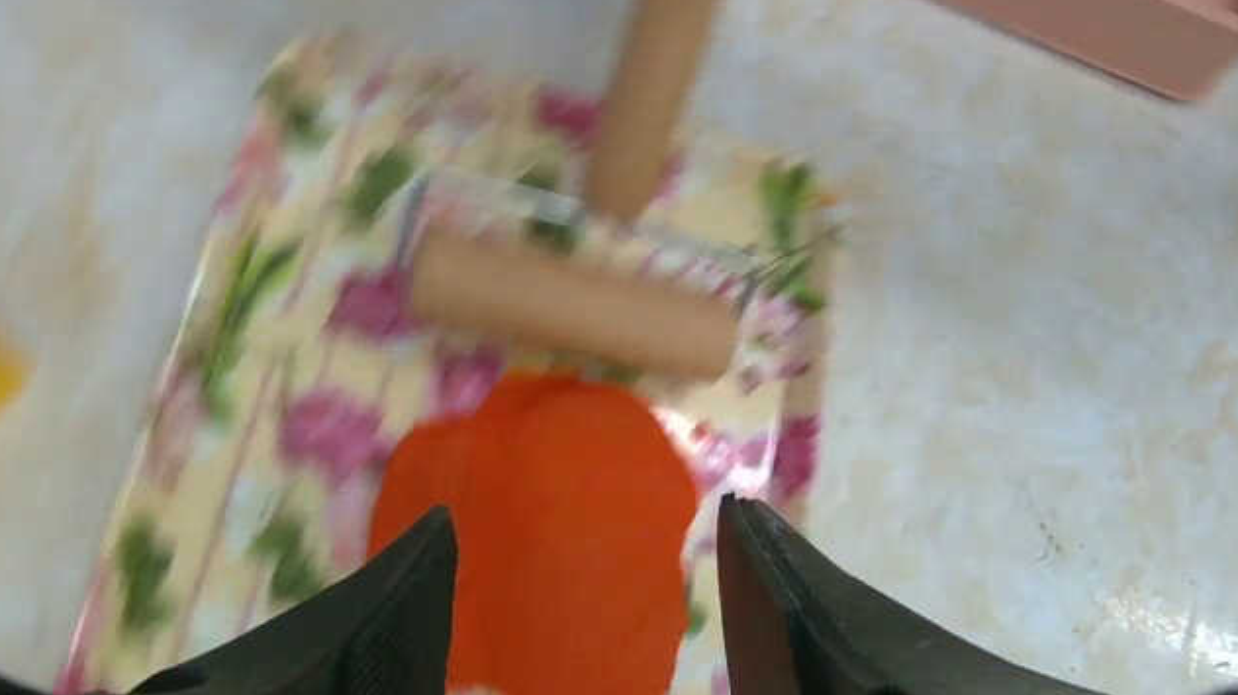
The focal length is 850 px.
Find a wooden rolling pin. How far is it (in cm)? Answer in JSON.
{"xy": [535, 300], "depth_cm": 26.4}
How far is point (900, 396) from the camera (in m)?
0.321
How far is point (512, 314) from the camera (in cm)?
26.3
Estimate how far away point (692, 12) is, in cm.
22.7
